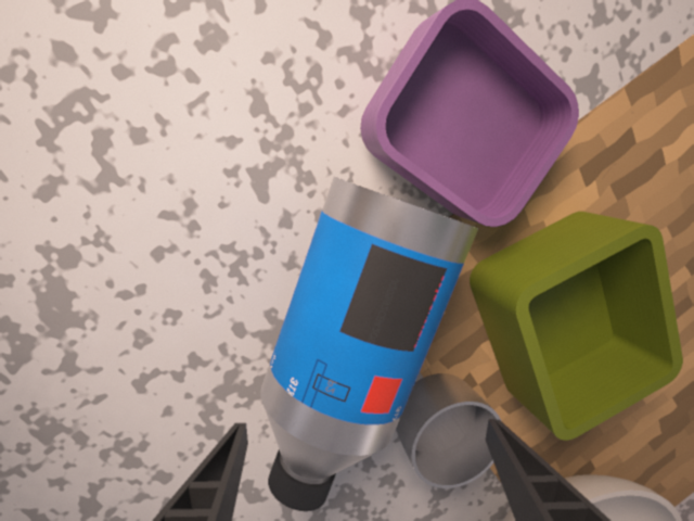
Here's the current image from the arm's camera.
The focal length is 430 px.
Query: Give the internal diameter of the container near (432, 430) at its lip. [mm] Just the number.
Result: 49
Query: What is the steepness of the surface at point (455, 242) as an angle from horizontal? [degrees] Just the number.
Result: 24
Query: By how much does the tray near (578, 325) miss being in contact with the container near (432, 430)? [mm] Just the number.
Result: 20
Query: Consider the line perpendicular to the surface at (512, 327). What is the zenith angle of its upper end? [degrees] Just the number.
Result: 90
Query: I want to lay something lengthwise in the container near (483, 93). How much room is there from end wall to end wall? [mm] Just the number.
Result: 76
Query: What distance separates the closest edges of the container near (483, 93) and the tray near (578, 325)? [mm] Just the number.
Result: 25
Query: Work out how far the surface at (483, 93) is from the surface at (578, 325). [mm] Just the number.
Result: 150
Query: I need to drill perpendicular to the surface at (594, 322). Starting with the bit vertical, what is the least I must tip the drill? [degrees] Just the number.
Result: 0
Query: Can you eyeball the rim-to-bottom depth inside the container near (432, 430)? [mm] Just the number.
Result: 25
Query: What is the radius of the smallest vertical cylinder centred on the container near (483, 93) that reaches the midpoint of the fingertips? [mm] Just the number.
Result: 117
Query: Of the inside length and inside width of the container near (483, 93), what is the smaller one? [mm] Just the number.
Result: 64
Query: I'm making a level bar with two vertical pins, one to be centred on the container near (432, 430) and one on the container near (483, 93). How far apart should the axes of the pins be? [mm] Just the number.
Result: 163
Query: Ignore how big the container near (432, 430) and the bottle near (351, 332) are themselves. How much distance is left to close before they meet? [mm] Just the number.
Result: 21
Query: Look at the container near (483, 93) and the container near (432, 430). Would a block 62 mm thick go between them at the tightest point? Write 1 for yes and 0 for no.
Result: 1
